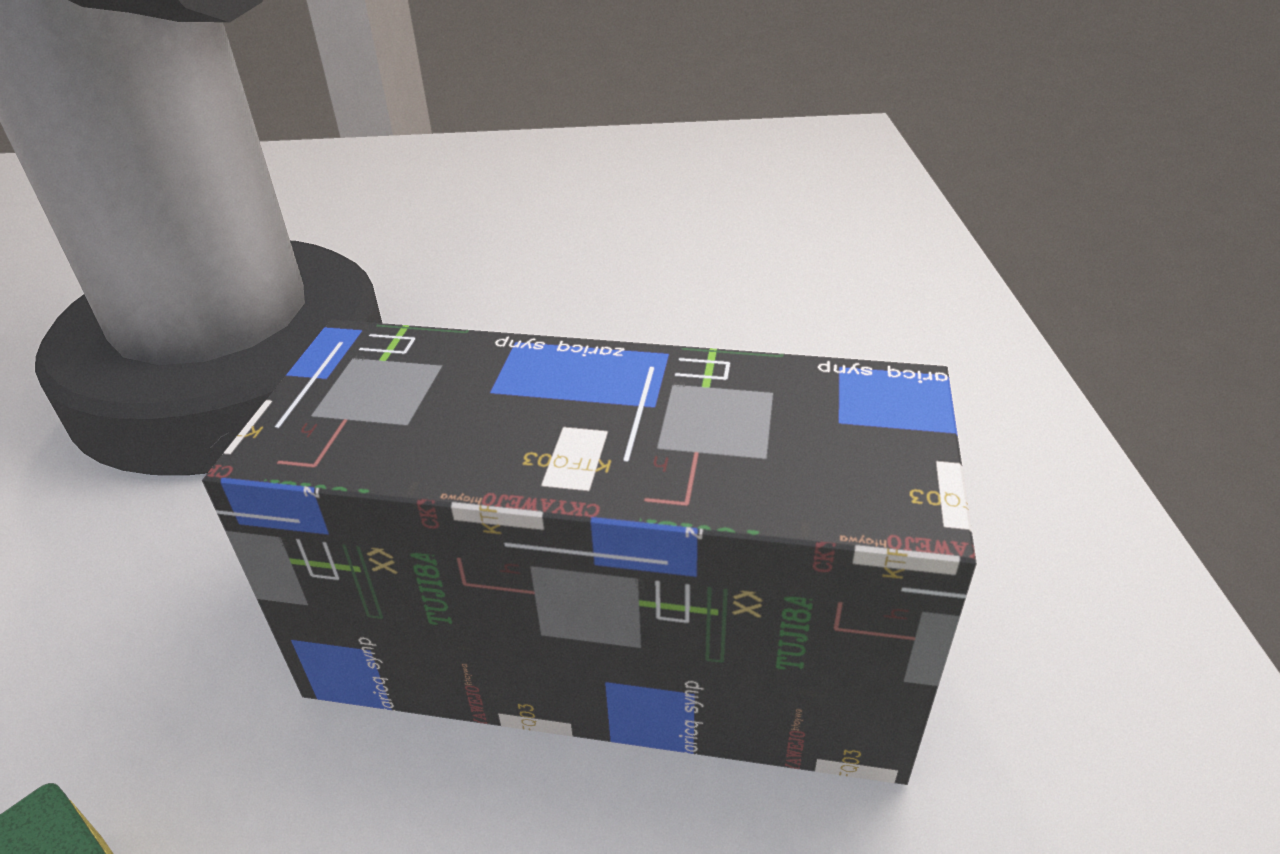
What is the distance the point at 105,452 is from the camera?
33.4cm

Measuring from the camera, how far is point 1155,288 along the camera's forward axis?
1.781m

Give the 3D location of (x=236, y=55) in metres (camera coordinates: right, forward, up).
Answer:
(-1.404, 3.121, 1.292)

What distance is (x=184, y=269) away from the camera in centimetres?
31.5

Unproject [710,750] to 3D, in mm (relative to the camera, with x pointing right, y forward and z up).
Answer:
(19, 242, -87)

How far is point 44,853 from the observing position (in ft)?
0.659

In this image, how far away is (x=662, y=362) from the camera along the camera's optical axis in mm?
237

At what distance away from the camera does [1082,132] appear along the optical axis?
2.391m

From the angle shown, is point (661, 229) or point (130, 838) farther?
point (661, 229)

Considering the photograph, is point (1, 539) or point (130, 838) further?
point (1, 539)

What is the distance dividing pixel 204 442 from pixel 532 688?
170 mm

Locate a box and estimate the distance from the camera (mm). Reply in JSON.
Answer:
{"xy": [611, 539], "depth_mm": 196}

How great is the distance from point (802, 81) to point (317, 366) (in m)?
2.787

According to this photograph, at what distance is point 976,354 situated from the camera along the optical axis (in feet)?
1.267

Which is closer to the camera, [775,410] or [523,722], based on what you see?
[775,410]

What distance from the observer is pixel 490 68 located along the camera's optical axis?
2.936 m

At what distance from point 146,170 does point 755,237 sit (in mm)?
287

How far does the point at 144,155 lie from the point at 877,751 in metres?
0.285
